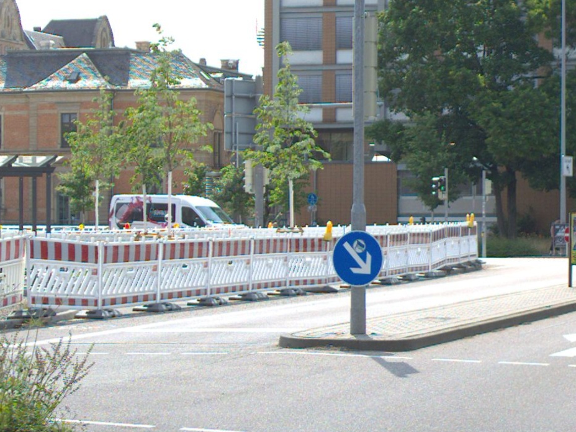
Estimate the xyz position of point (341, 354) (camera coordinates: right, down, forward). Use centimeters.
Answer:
(53, 138, 2132)

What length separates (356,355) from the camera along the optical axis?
72.5ft

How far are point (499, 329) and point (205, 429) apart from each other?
37.1 feet

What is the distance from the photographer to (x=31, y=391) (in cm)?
1281

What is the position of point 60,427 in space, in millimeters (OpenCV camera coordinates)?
(-1332, 1232, 12401)

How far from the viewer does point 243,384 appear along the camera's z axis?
17.9 meters

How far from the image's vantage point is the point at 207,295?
33420mm

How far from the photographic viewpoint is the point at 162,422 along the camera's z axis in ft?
48.1

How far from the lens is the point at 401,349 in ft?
73.1

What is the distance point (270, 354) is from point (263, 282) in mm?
14651

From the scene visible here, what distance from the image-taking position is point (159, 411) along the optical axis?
15318 millimetres

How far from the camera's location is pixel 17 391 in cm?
1285

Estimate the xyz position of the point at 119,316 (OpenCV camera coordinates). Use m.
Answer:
(-2.33, 1.39, 29.33)

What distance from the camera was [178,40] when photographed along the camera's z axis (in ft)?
166
